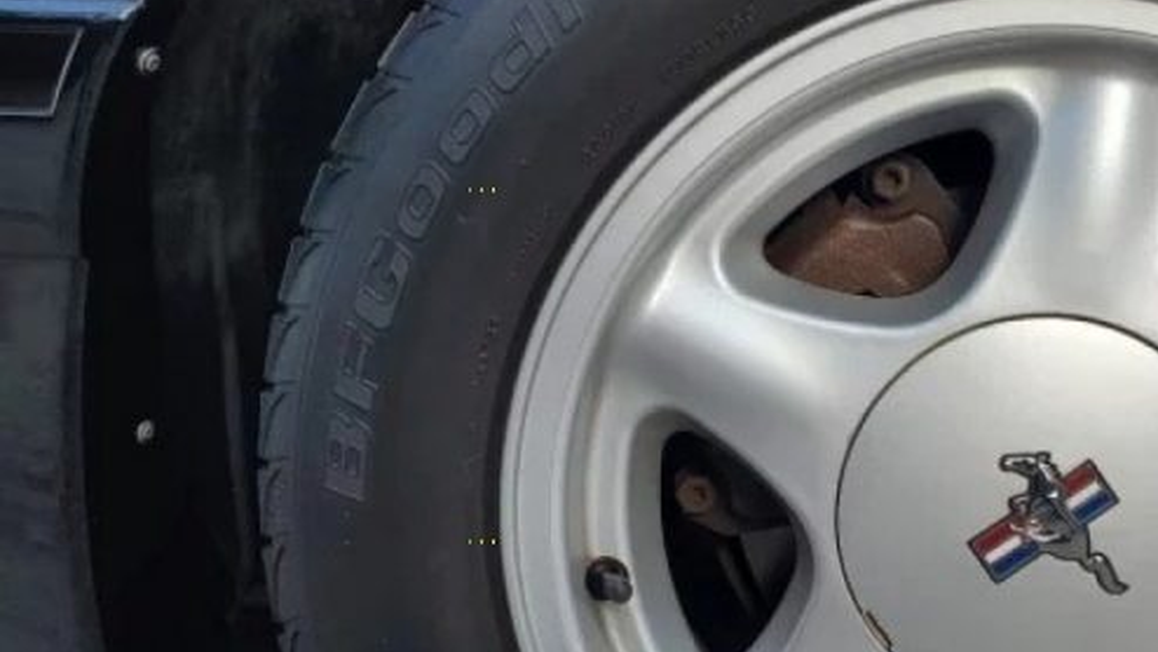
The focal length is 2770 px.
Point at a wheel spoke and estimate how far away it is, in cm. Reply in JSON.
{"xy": [758, 371], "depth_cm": 113.1}
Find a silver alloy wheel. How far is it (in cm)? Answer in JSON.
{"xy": [934, 460], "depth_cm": 112.6}
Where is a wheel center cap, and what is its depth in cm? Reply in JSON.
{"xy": [1041, 512], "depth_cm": 112.7}
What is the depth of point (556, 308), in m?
1.12
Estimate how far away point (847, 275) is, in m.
1.19
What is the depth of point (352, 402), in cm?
111.6
